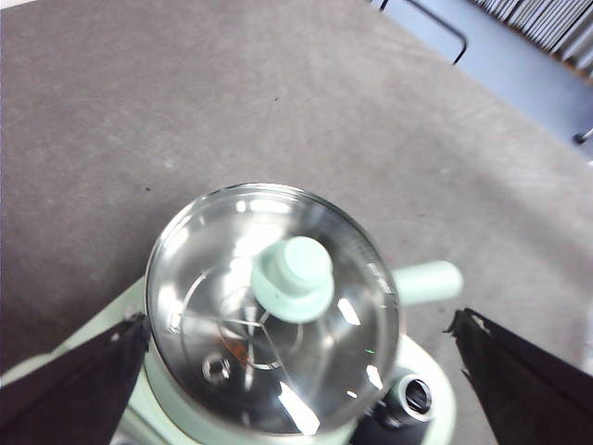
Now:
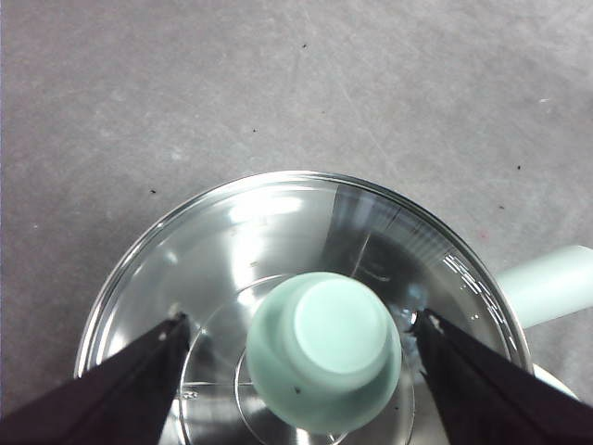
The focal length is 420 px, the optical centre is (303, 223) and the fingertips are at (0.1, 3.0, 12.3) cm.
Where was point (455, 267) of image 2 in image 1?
[366, 259]
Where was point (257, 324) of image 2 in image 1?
[255, 263]
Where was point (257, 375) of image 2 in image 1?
[254, 289]
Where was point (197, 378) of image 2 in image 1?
[196, 306]
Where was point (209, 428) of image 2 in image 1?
[198, 340]
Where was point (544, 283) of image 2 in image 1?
[418, 278]
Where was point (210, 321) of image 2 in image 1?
[208, 273]
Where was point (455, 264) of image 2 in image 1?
[367, 257]
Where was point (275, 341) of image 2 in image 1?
[268, 270]
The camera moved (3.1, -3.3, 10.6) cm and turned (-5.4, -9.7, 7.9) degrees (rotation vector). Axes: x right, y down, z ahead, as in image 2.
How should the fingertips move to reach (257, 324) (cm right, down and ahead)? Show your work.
In image 1: (255, 263)
Lens distortion: small
With the camera's turn undone = (255, 263) rotated by (5.4, 9.7, -7.9) degrees = (329, 225)
Disparity in y = 225 - 324 = -99 px
Pixels from centre = 225 - 223 = 2 px
Depth = (focal length × move down - pixels from centre × move ahead) / disparity = (420 × (-3.3) - 2 × 10.6) / (-99) = (-1386 - 21.2) / (-99) = -1407.2 / (-99) = 14.2 cm
Right of the camera = (x - centre x) × depth / focal length = (257 - 303) × 14.2 / 420 = -1.6 cm
Down from the camera = (y - centre y) × depth / focal length = (324 - 223) × 14.2 / 420 = 3.4 cm
Offset = (right, down, depth) - fingertips = (-1.6, 3.4, 14.2) - (0.1, 3.0, 12.3) = (-1.7, 0.4, 1.9) cm
Between the fingers? no
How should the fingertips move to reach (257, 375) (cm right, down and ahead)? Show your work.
In image 1: (254, 289)
Lens distortion: small
With the camera's turn undone = (254, 289) rotated by (5.4, 9.7, -7.9) degrees = (332, 250)
Disparity in y = 250 - 375 = -125 px
Pixels from centre = 250 - 223 = 27 px
Depth = (focal length × move down - pixels from centre × move ahead) / disparity = (420 × (-3.3) - 27 × 10.6) / (-125) = (-1386 - 286.2) / (-125) = -1672.2 / (-125) = 13.4 cm
Right of the camera = (x - centre x) × depth / focal length = (257 - 303) × 13.4 / 420 = -1.5 cm
Down from the camera = (y - centre y) × depth / focal length = (375 - 223) × 13.4 / 420 = 4.8 cm
Offset = (right, down, depth) - fingertips = (-1.5, 4.8, 13.4) - (0.1, 3.0, 12.3) = (-1.6, 1.8, 1.1) cm
Between the fingers? no
